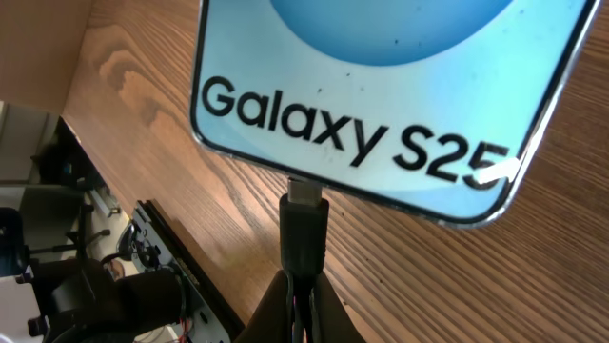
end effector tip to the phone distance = 6 centimeters
